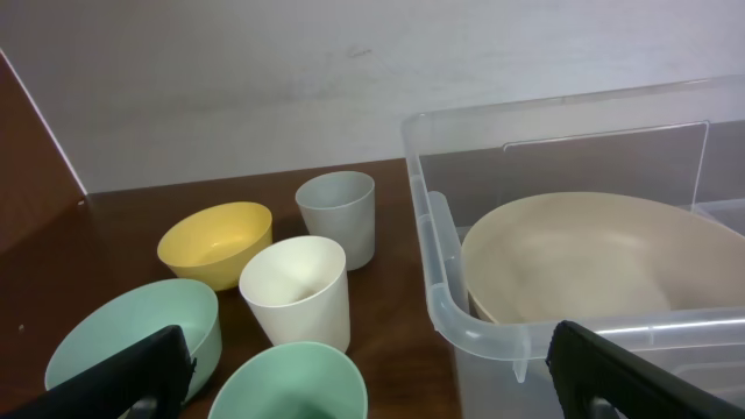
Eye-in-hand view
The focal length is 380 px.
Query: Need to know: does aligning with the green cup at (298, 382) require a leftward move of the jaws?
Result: Yep
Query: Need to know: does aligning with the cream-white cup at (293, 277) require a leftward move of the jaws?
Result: Yep
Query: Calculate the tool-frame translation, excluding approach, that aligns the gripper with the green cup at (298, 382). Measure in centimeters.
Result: 4.2 to the left; 11.0 down
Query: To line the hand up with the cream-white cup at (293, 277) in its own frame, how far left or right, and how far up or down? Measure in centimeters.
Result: 6.5 to the left; 11.3 down
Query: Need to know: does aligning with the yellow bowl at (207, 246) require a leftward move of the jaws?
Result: Yep
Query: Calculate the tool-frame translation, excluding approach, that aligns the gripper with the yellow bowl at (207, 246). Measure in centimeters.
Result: 19.6 to the left; 16.1 down
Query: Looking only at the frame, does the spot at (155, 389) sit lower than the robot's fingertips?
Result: Yep
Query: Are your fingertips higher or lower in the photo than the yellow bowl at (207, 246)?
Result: Lower
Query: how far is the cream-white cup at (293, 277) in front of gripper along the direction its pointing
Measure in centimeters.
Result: 18.2
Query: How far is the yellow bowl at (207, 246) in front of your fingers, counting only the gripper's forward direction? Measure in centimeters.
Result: 30.9
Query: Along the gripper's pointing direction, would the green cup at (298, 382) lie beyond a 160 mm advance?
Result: Nope
